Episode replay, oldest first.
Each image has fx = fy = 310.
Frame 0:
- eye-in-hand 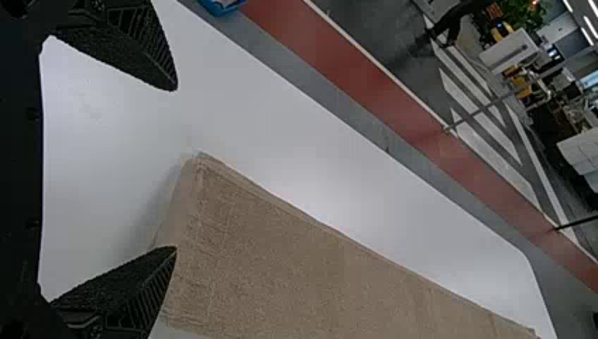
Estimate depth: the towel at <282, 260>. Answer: 351mm
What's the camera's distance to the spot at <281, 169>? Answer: 424mm
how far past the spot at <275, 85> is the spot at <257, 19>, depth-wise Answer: 1598mm
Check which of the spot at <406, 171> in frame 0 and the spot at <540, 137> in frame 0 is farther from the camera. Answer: The spot at <540, 137> in frame 0
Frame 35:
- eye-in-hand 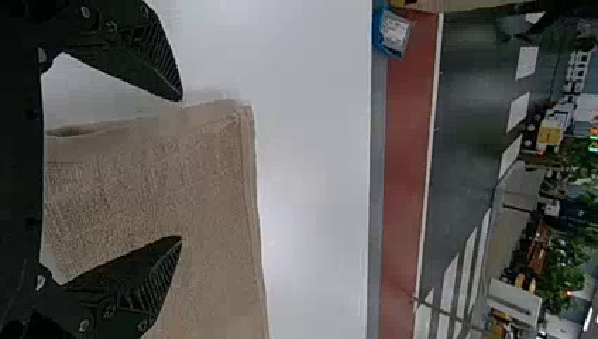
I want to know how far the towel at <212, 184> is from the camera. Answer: 287mm
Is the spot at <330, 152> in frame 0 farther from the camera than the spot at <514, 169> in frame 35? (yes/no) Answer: No
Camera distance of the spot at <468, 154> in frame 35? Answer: 3884mm
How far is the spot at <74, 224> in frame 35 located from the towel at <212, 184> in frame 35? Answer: 110mm
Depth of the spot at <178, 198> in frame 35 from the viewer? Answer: 265mm
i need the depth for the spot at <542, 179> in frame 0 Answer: 5278mm
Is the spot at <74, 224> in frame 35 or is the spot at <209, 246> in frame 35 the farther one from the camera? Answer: The spot at <209, 246> in frame 35
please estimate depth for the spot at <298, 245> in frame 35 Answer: 398mm
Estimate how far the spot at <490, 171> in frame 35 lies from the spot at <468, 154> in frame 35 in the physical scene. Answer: 1459mm
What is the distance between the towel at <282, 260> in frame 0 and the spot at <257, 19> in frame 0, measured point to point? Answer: 2105mm
